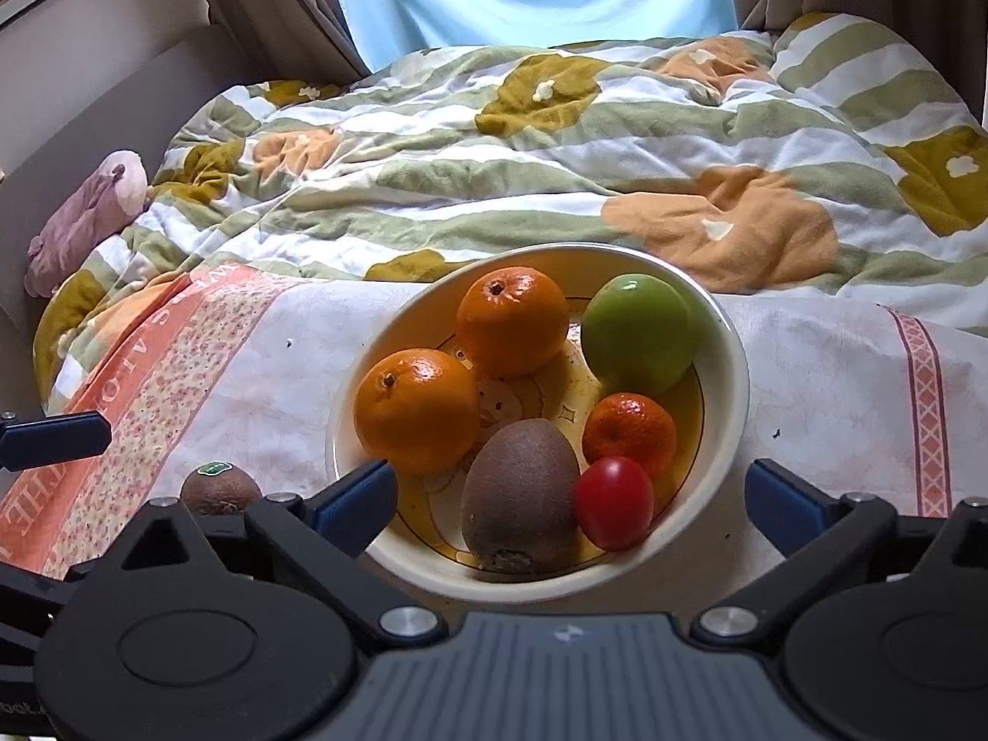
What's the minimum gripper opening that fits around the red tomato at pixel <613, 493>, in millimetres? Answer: 29 millimetres
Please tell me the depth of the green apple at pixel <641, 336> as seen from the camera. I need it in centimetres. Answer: 23.5 centimetres
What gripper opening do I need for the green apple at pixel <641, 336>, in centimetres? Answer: 5.3 centimetres
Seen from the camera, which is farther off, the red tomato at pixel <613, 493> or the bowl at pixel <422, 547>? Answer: The bowl
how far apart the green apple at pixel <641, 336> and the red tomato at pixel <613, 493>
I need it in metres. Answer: 0.075 metres
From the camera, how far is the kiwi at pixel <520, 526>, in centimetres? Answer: 19.3 centimetres
